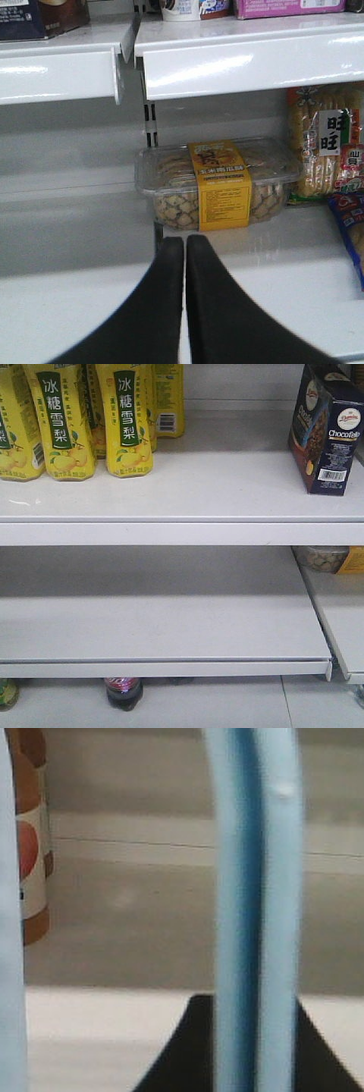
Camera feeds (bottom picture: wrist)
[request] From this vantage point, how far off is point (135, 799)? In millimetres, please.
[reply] Along the camera's viewing axis, point (135, 799) is 635 mm out.
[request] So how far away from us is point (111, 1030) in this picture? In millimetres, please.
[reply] The depth of point (111, 1030) is 450 mm.
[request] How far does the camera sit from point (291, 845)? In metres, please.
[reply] Measured from the camera, point (291, 845) is 0.080 m away.
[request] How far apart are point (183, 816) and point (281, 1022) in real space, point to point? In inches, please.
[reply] Going straight from point (183, 816) to point (281, 1022) covers 22.0 in.
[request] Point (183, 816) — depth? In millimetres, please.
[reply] From the lens, point (183, 816) is about 639 mm away.
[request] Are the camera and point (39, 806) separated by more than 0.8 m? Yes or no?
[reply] No
